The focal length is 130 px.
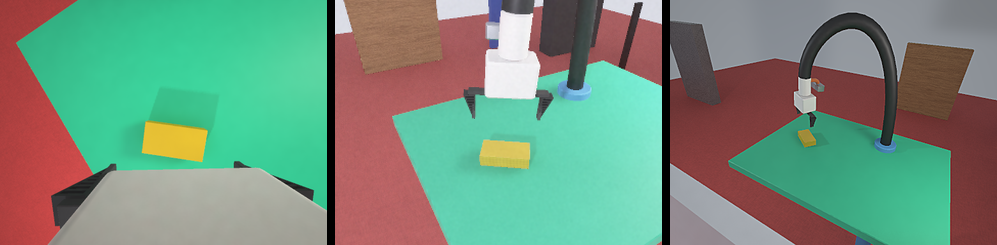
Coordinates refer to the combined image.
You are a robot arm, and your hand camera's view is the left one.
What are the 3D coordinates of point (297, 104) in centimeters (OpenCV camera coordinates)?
(20.8, -2.8, 20.5)

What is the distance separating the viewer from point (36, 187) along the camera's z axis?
4.218 feet

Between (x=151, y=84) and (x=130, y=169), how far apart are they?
0.151 m

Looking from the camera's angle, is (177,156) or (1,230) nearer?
(177,156)

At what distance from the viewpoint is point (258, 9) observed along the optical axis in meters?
0.195

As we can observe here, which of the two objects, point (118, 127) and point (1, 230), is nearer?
point (118, 127)

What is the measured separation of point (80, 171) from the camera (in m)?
1.238

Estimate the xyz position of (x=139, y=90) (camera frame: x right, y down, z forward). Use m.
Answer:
(-0.040, -0.053, 0.218)

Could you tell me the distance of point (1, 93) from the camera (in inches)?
47.51

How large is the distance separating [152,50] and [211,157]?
0.201 m

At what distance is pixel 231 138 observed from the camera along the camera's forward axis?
0.712 feet

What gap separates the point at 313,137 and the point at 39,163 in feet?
5.911

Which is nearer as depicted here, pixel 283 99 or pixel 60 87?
pixel 283 99

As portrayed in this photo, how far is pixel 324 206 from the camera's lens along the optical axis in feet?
0.719

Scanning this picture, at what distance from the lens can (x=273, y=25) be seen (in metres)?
0.196

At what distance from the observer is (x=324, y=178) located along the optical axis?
21.4 centimetres

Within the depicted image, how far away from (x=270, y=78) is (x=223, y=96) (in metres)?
0.074
